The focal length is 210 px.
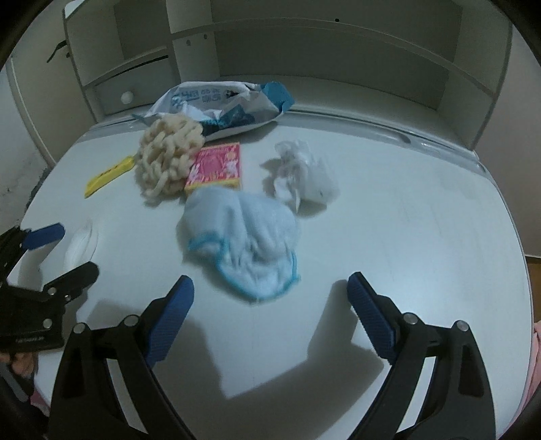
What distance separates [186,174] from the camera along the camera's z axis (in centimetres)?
14.0

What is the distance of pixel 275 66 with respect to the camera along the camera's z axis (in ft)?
1.04

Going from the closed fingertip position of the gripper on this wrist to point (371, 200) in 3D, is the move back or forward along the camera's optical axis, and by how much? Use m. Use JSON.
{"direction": "forward", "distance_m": 0.025}

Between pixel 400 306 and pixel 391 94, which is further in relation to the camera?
pixel 391 94

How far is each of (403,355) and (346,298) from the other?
0.07m

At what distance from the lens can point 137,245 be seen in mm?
137

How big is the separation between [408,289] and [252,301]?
0.10 metres

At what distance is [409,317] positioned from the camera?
0.07 m

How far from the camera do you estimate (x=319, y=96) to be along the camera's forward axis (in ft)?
0.86

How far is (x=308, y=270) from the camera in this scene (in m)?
0.12

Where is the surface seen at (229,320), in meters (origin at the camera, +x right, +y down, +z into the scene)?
(-0.025, 0.056, 0.109)

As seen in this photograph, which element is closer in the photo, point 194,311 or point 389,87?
point 194,311

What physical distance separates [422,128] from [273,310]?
0.32 metres

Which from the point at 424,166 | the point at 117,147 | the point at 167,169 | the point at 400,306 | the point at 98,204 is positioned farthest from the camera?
the point at 117,147

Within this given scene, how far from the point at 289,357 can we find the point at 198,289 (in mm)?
69

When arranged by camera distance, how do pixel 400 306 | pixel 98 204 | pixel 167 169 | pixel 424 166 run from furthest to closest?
pixel 424 166
pixel 98 204
pixel 167 169
pixel 400 306

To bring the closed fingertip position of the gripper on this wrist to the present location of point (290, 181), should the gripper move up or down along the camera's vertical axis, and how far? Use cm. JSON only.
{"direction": "up", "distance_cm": 6.4}

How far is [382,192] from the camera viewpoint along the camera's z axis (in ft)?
0.52

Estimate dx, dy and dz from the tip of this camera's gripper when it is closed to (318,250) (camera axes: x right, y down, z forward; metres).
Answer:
(0.029, -0.019, 0.003)

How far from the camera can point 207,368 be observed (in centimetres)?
9.2

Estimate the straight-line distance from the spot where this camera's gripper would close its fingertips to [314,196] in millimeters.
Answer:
60

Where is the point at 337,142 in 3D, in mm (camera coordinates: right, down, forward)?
(68, -83, 197)

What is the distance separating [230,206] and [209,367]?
92 mm

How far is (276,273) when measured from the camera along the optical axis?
116 mm

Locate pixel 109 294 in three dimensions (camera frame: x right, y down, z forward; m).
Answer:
(-0.121, 0.054, 0.113)

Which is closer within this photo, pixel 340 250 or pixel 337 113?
pixel 340 250

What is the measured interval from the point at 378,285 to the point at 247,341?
0.09 m
